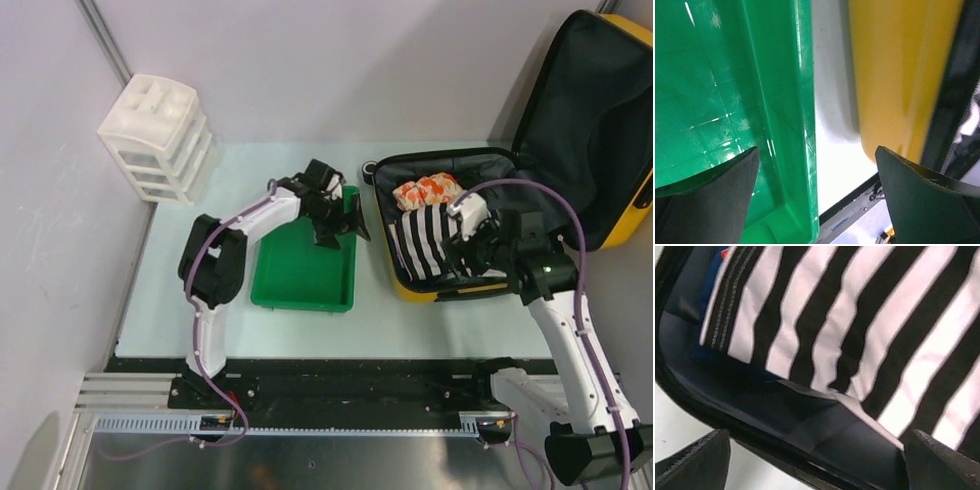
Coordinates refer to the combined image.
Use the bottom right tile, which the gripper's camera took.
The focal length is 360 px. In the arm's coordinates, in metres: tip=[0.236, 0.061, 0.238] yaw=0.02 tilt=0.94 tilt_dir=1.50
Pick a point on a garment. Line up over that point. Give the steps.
Garment: at (889, 309)
Spot straight below the gripper: (793, 421)
Error right in the picture ≈ 0.067 m
Error up in the picture ≈ 0.079 m
Picture right, in the arm's axes = (cos(yaw), sin(yaw)) = (cos(0.02), sin(0.02)) = (1.000, 0.020)
Picture up, in the arm's axes = (-sin(yaw), cos(yaw)) = (-0.020, 1.000)
Move = error right · picture right + error up · picture up = 0.067 · (1.000, 0.020) + 0.079 · (-0.020, 1.000) = (0.065, 0.080) m
New position = tip + move = (0.236, 0.061) + (0.065, 0.080) = (0.301, 0.141) m
Length of the move = √(0.065² + 0.080²) = 0.103 m
Lined up before the move (within 0.02 m)? 0.103 ≥ 0.02, so no
